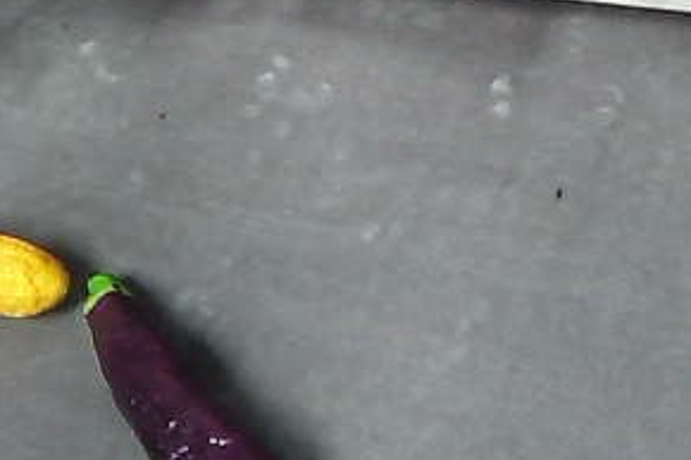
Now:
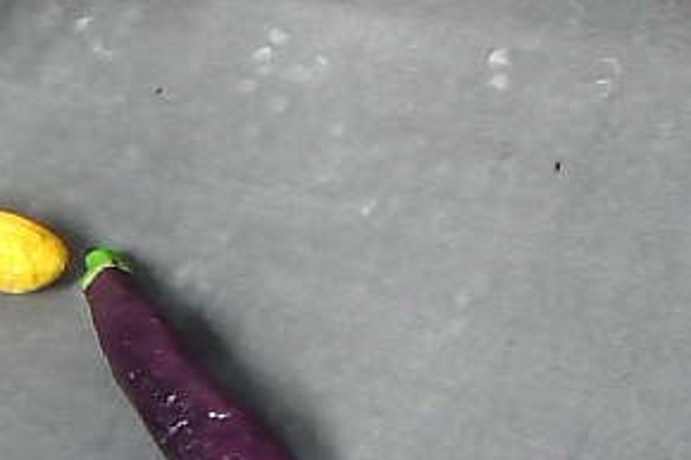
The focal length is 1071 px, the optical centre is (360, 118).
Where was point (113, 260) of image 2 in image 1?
[114, 285]
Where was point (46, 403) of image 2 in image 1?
[47, 428]
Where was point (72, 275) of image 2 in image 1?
[74, 299]
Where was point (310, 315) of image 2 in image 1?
[312, 341]
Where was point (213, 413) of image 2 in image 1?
[214, 439]
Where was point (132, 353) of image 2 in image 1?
[133, 379]
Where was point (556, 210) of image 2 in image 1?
[558, 238]
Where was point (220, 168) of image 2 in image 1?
[223, 193]
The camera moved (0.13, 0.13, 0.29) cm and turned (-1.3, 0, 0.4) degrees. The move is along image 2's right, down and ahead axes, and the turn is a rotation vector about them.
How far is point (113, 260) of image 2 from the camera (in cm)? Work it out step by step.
Same point in image 1: (114, 285)
Lens distortion: small
Corrected for the turn = (114, 285) rotated by (1.3, 0, -0.4) degrees = (116, 262)
Parallax in x = 116 - 113 = 3 px, too small to triangulate
Depth ≈ 48.7 cm
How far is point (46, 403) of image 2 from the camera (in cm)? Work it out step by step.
Same point in image 1: (47, 428)
Lens distortion: small
Corrected for the turn = (47, 428) rotated by (1.3, 0, -0.4) degrees = (51, 404)
Parallax in x = 51 - 46 = 5 px, too small to triangulate
Depth ≈ 47.3 cm
